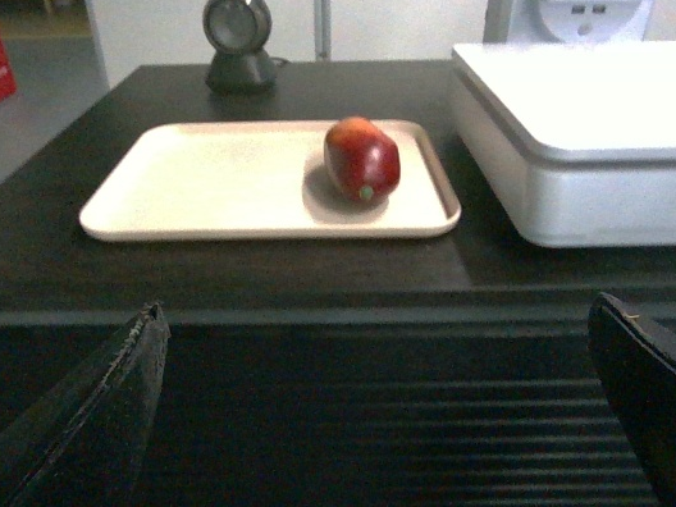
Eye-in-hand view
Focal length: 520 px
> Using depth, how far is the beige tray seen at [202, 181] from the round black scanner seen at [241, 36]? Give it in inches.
Around 11.8 inches.
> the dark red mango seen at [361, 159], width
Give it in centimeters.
Around 6.2 centimeters.
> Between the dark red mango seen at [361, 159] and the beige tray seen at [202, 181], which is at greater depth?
The beige tray.
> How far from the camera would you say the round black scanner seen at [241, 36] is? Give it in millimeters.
Around 695 millimeters.
